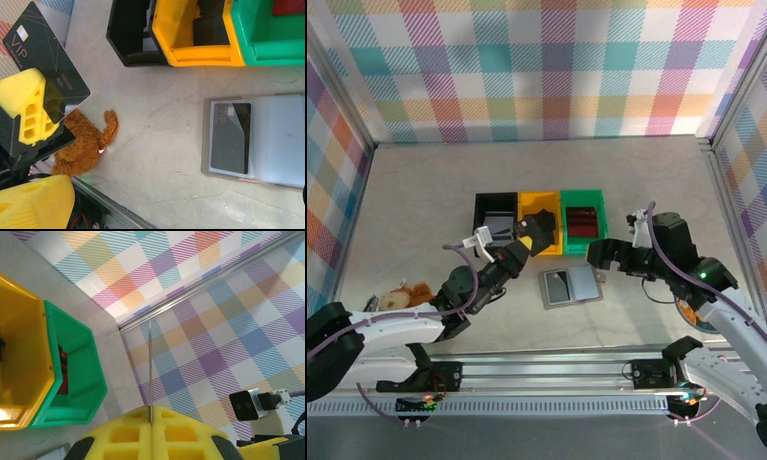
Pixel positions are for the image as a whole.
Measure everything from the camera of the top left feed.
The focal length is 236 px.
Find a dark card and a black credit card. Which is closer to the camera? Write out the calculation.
Dark card: at (230, 138), depth ≈ 29.8 cm
Black credit card: at (46, 67), depth ≈ 18.5 cm
Comparison: 18.5 < 29.8
Answer: black credit card
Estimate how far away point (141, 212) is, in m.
0.389
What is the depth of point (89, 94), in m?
0.178
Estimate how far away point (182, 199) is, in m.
0.342
